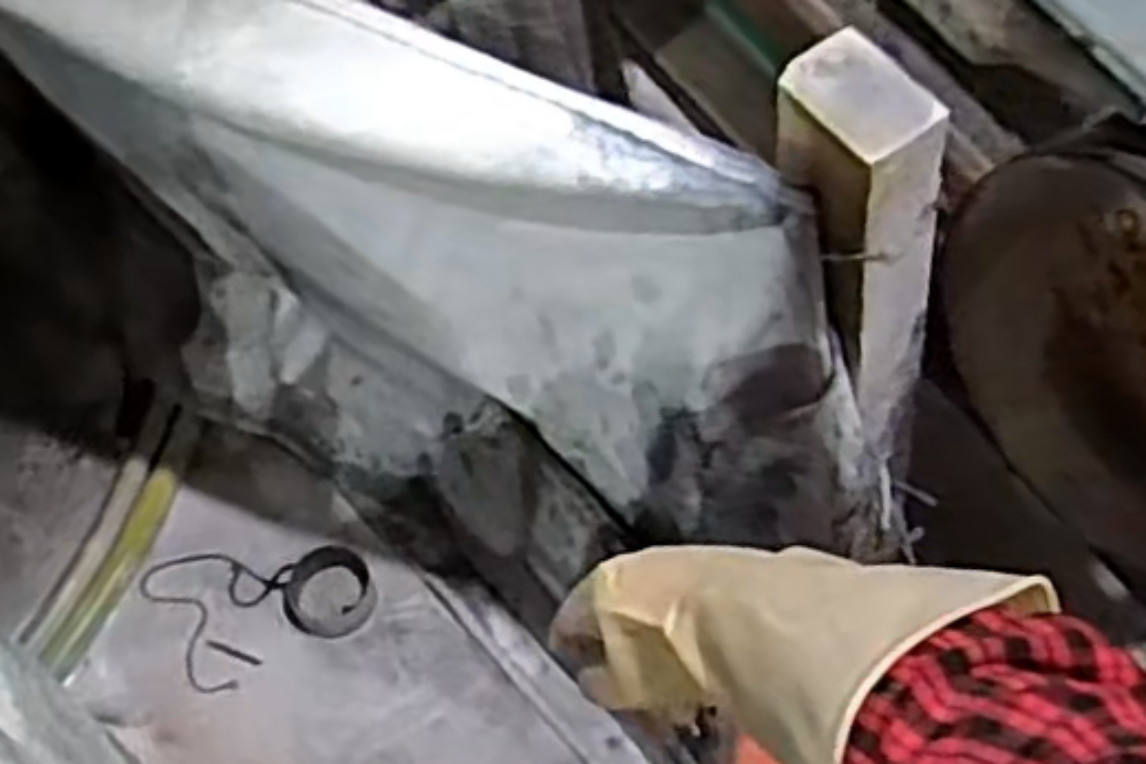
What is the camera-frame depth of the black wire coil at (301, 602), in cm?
135.2
